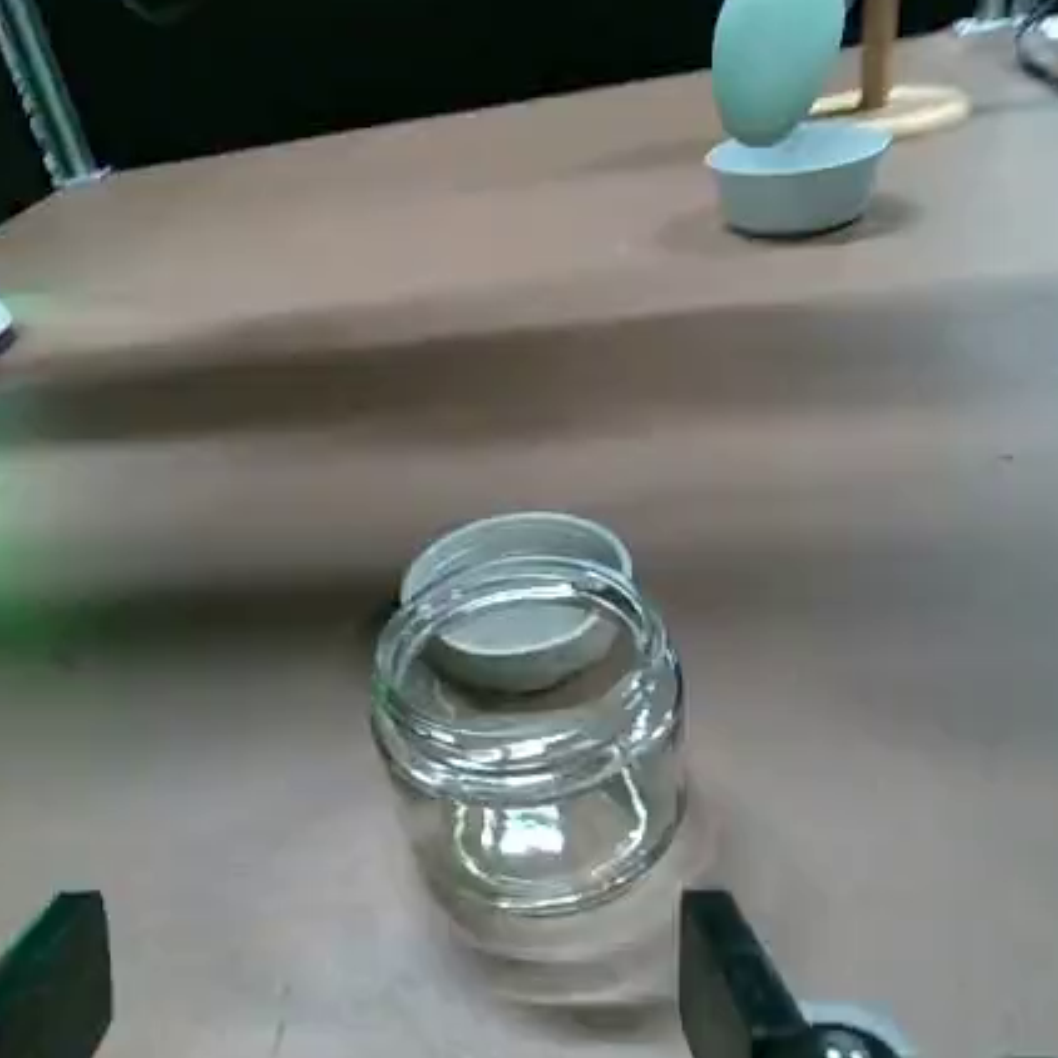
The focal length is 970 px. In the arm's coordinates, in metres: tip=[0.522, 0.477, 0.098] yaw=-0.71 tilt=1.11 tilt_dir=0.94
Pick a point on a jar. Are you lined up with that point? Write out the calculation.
Jar: at (542, 798)
Going straight down, the gripper lands: below the picture
Gap right in the picture ≈ 0.022 m
Gap up in the picture ≈ 0.065 m
Picture right, in the arm's axes = (cos(yaw), sin(yaw)) = (cos(-0.71), sin(-0.71)) = (0.758, -0.652)
Picture up, in the arm's axes = (-sin(yaw), cos(yaw)) = (0.652, 0.758)
Move = gap right · picture right + gap up · picture up = 0.022 · (0.758, -0.652) + 0.065 · (0.652, 0.758) = (0.059, 0.035) m
Goal = tip + move = (0.522, 0.477) + (0.059, 0.035) = (0.581, 0.512) m
Distance to move = √(0.059² + 0.035²) = 0.069 m
Lined up (within 0.02 m)? 0.069 ≥ 0.02, so no
